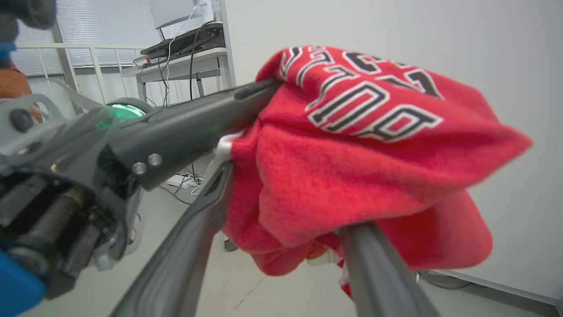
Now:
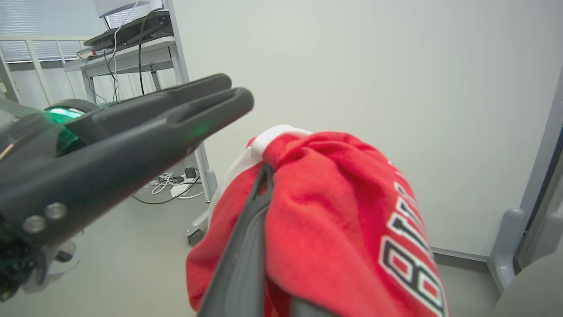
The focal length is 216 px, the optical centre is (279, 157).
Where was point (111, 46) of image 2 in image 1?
[165, 55]
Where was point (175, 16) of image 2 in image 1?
[228, 29]
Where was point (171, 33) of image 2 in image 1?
[222, 44]
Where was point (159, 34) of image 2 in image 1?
[209, 45]
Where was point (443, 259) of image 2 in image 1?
[495, 295]
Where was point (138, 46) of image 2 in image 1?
[190, 56]
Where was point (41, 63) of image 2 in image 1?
[101, 68]
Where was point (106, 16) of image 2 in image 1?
[162, 28]
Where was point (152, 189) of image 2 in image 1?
[191, 190]
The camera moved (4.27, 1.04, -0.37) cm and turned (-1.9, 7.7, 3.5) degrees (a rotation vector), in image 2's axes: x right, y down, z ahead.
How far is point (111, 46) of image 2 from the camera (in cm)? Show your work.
In image 1: (165, 55)
Lens distortion: small
Corrected for the turn = (165, 55) rotated by (1.9, -7.7, -3.5) degrees = (115, 45)
Parallax in x = 115 - 111 = 4 px, too small to triangulate
Estimated depth ≈ 106.7 cm
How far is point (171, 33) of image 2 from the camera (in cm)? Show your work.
In image 1: (222, 44)
Lens distortion: small
Corrected for the turn = (222, 44) rotated by (1.9, -7.7, -3.5) degrees = (181, 34)
Parallax in x = 181 - 171 = 10 px
Pixels from centre = 181 - 279 = -98 px
Depth = (focal length × move right - pixels from centre × move ahead) / parallax = (216 × 4.27 - (-98) × (-0.37)) / 10 = (922.32 - 36.26) / 10 = 886.06 / 10 = 88.6 cm
